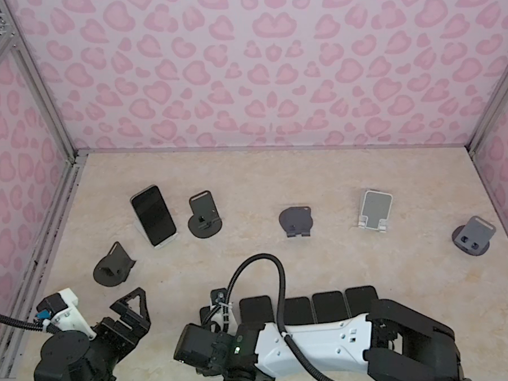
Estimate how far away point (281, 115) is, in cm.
117.3
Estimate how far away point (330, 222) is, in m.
1.07
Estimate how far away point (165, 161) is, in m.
1.21
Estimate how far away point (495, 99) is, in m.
1.12
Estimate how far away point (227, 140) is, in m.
1.24
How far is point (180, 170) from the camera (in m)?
1.18
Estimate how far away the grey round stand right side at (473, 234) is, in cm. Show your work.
True size ~ 9.4 cm
Endpoints: (464, 253), (482, 216)
Apparent size = sqrt((482 - 464)**2 + (253 - 216)**2) = 41 px
Focal length ~ 420 px
Depth = focal length * true size / apparent size = 420 * 9.4 / 41 = 96.3 cm
